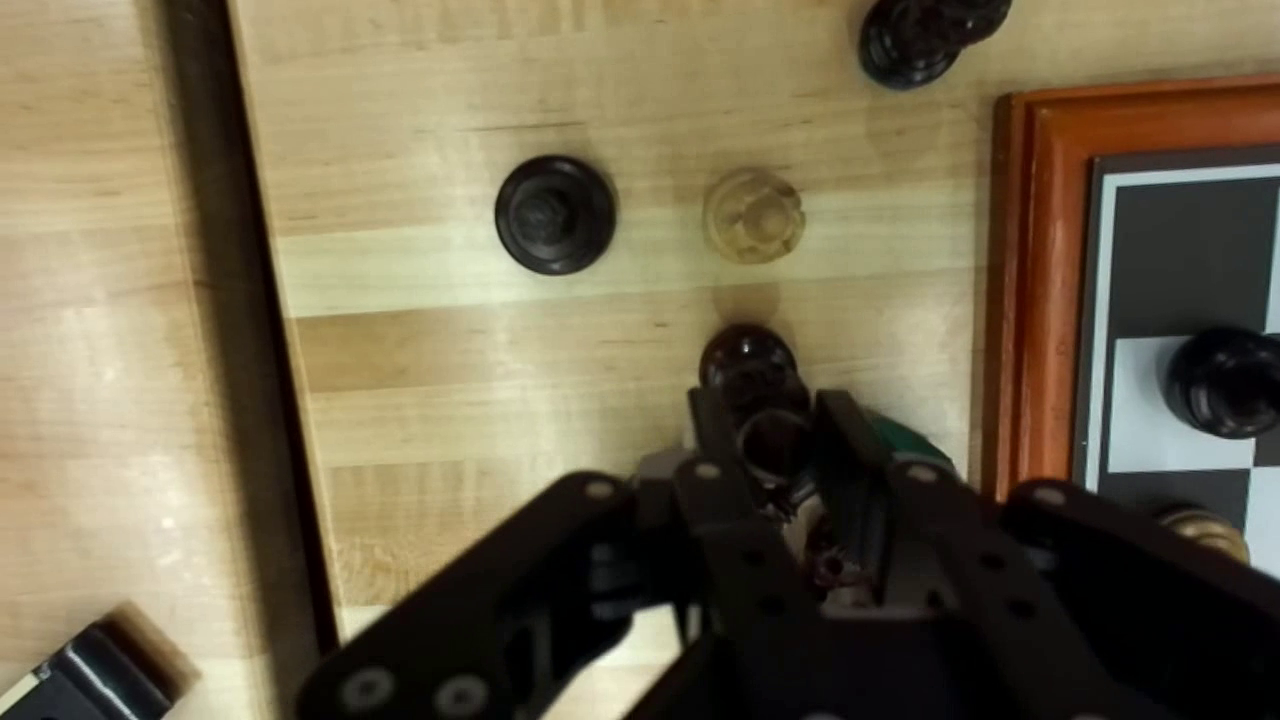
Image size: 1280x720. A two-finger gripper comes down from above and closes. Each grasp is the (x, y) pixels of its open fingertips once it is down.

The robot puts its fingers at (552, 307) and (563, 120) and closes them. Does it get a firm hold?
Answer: Yes

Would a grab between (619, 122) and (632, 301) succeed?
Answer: No

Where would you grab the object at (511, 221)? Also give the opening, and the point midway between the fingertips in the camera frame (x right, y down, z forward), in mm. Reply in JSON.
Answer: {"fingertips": [[548, 120], [567, 308]], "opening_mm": 56, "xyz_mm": [-25, -44, 224]}

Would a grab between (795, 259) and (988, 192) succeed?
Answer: No

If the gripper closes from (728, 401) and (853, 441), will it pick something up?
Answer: No

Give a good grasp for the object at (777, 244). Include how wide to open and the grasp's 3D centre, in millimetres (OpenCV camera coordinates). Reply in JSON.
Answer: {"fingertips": [[736, 296], [767, 137]], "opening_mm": 44, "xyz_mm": [30, -39, 202]}

